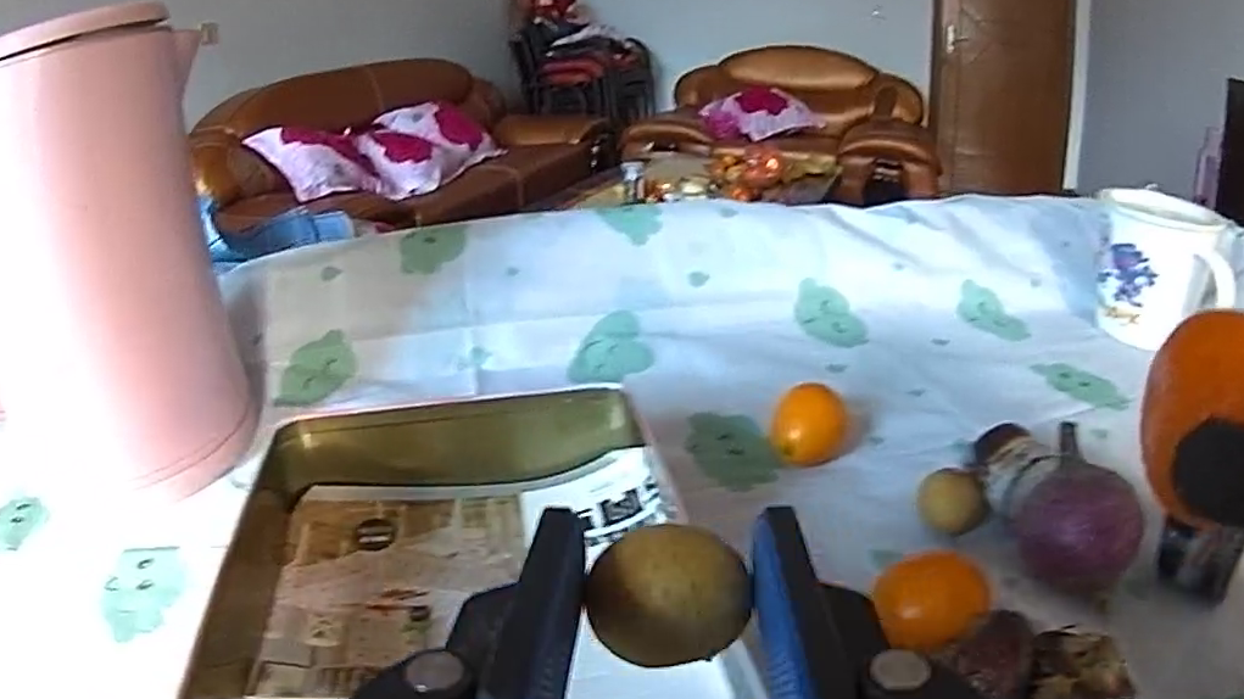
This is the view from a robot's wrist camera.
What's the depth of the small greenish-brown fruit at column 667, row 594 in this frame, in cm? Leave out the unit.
10.9
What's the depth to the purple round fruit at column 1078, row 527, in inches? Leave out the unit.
8.9
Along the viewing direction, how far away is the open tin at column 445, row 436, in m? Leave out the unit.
0.298
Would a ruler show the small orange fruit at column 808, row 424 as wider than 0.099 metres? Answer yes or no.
No
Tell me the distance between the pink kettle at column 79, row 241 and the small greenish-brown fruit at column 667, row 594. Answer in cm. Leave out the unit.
29.6
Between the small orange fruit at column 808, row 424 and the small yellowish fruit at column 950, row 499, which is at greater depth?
small orange fruit
